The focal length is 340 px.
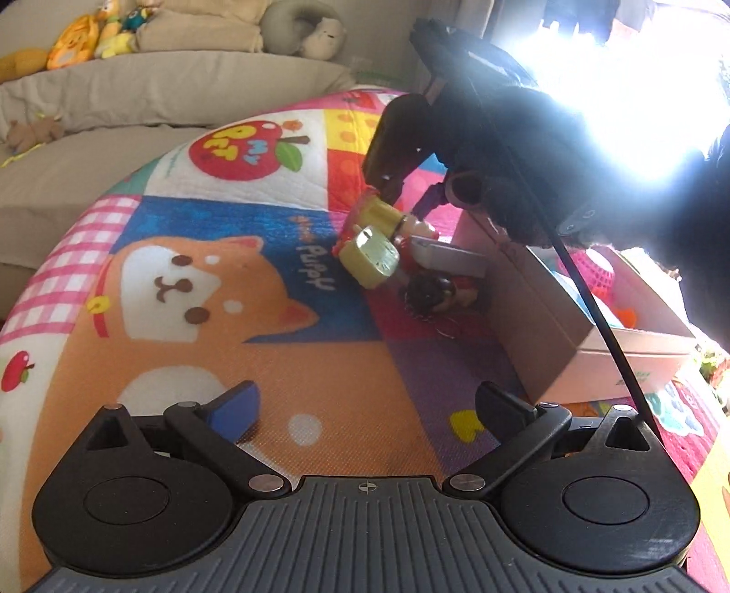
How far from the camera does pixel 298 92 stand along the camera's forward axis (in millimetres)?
939

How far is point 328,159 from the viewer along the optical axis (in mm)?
382

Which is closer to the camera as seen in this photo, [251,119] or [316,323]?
[316,323]

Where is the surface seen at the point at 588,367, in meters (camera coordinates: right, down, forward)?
(0.137, 0.041, 0.175)

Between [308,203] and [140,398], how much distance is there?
10.76 inches

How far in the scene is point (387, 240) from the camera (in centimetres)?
24.3

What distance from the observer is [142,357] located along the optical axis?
15.3cm

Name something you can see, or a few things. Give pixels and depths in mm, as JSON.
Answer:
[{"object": "cardboard box", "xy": [570, 338], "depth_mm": 169}, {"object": "patchwork mat", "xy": [192, 283], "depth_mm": 213}]

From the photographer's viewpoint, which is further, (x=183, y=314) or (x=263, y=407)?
(x=183, y=314)

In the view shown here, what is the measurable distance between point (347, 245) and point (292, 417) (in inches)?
4.99

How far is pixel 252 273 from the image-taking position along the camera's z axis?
0.241m

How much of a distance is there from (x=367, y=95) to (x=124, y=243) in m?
0.451

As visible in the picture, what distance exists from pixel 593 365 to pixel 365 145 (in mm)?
369

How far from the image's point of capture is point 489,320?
253 mm

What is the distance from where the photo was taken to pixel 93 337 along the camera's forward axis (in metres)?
0.149

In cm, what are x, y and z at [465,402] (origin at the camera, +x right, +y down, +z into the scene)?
(5.9, 5.9, 18.9)

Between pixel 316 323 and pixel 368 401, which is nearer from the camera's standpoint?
pixel 368 401

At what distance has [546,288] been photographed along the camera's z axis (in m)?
0.192
